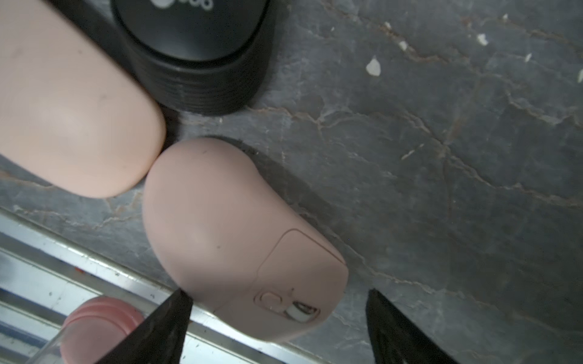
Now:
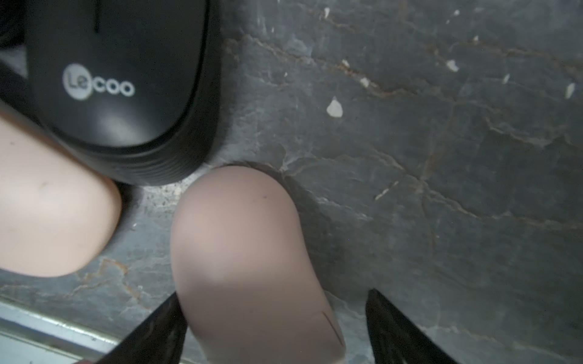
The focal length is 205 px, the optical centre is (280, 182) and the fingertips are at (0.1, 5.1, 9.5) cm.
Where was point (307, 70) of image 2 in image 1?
[353, 27]
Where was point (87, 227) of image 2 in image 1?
[134, 148]
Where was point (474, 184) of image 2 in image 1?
[491, 154]
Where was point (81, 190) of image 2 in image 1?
[134, 109]
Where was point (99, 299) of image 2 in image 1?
[127, 233]
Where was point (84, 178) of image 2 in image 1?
[139, 98]
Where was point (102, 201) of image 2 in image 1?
[150, 125]
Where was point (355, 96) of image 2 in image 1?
[393, 58]
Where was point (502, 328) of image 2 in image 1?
[504, 297]
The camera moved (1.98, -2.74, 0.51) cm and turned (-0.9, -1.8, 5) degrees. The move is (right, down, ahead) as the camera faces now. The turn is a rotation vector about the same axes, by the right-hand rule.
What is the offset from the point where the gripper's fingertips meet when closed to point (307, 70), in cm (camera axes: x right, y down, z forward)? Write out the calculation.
Same point in image 1: (353, 27)
Lens distortion: small
Without the rotation = (353, 27) rotated by (0.9, 1.8, -5) degrees = (347, 14)
Shift in y = 14 - 70 = -56 px
Pixels from centre = 14 - 182 = -168 px
Depth = (focal length × move down - pixels from centre × move ahead) / shift = (205 × (-2.74) - (-168) × 0.51) / (-56) = (-561.7 - (-85.68)) / (-56) = -476.02 / (-56) = 8.5 cm
Right of the camera ≈ 1.1 cm
Down from the camera ≈ -4.3 cm
From the fingertips = (right, down, depth) - fingertips = (1.1, -4.3, 8.5) - (0.1, 5.1, 9.5) = (1.0, -9.4, -1.0) cm
Would the fingertips close on that exact spot? no
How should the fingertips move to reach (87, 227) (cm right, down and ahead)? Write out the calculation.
Same point in image 1: (134, 148)
Lens distortion: small
Without the rotation = (134, 148) rotated by (0.9, 1.8, -5) degrees = (141, 158)
Shift in y = 158 - 227 = -69 px
Pixels from centre = 158 - 182 = -24 px
Depth = (focal length × move down - pixels from centre × move ahead) / shift = (205 × (-2.74) - (-24) × 0.51) / (-69) = (-561.7 - (-12.24)) / (-69) = -549.46 / (-69) = 8.0 cm
Right of the camera = (x - centre x) × depth / focal length = (87 - 280) × 8.0 / 205 = -7.5 cm
Down from the camera = (y - centre y) × depth / focal length = (227 - 182) × 8.0 / 205 = 1.8 cm
From the fingertips = (right, down, depth) - fingertips = (-7.5, 1.8, 8.0) - (0.1, 5.1, 9.5) = (-7.6, -3.3, -1.5) cm
Would the fingertips close on that exact spot? no
